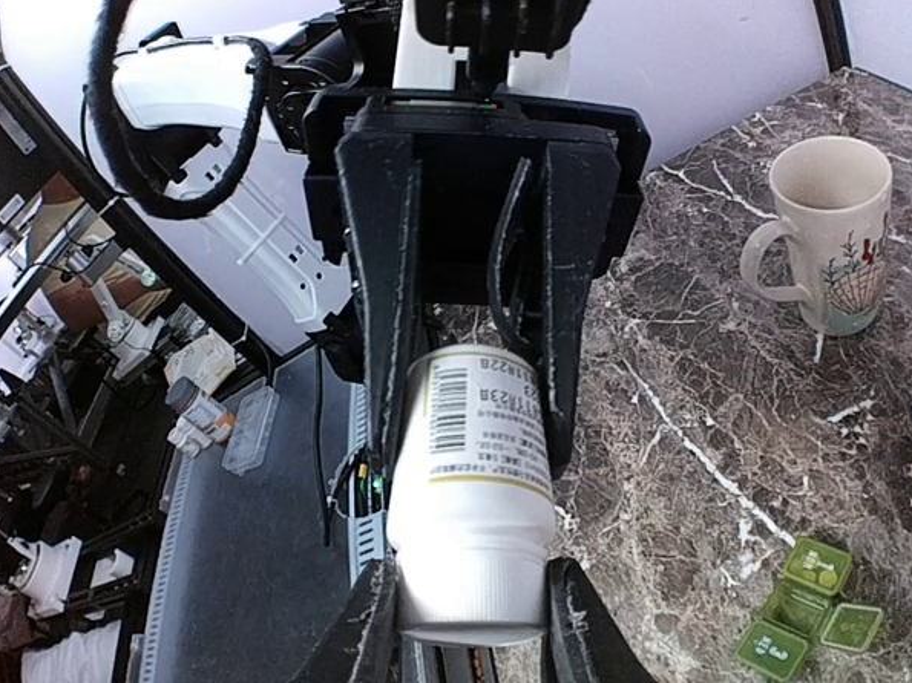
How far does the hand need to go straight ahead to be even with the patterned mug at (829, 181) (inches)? Around 10.8 in forward.
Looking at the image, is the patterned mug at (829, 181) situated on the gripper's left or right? Right, I think.
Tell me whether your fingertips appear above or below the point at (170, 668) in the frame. In the frame, the fingertips are above the point at (170, 668).
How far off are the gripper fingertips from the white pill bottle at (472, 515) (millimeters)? I estimate 21 mm.
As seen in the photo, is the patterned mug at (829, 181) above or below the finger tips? The patterned mug at (829, 181) appears above the finger tips in the photo.
